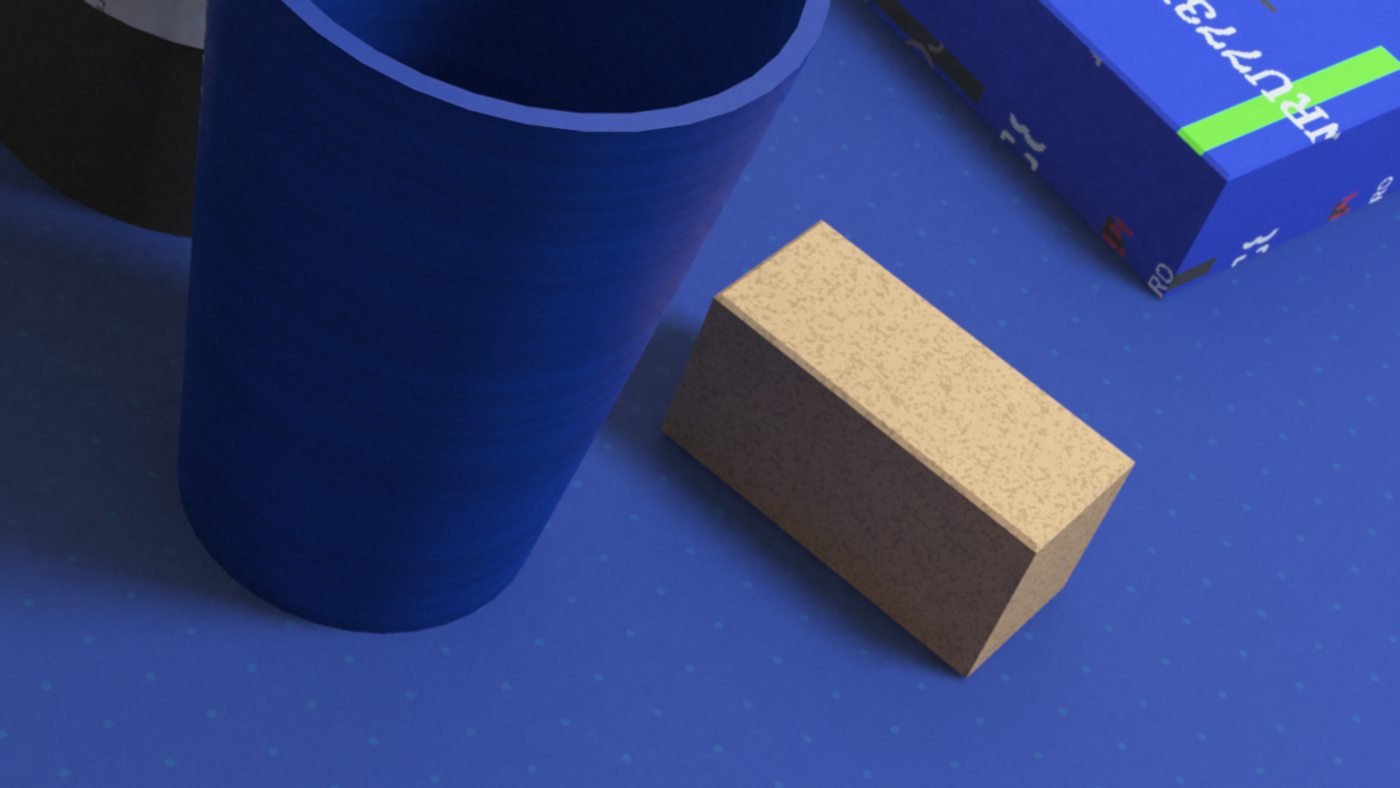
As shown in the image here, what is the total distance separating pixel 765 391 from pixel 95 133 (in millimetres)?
112

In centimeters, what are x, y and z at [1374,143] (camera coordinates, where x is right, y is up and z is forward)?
(12.3, 4.6, 54.5)

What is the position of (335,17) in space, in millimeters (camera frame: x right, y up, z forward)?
(-51, 53, 419)

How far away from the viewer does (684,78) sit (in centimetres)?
41.3

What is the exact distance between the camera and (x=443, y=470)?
0.40 metres

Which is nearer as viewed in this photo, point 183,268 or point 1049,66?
point 183,268

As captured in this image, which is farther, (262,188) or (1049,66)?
(1049,66)

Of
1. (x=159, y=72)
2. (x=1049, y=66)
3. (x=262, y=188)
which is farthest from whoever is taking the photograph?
(x=1049, y=66)

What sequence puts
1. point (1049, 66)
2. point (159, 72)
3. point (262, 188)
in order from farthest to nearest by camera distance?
point (1049, 66) > point (159, 72) > point (262, 188)

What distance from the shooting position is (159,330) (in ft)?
1.52

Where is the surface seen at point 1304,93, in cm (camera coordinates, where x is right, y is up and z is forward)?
(10.8, 5.4, 53.3)

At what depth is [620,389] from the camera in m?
0.42

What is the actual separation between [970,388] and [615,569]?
6.1 cm

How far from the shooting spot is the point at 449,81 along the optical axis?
0.43 metres

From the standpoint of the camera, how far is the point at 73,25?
0.45m

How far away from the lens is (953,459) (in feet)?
1.46

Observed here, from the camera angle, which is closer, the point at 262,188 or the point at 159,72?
the point at 262,188

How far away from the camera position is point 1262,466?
511mm

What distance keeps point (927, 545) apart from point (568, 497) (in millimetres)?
56

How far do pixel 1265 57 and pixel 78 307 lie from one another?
216 millimetres

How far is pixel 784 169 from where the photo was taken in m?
0.53

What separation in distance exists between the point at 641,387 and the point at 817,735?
0.07 metres

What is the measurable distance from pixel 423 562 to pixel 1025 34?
174 millimetres
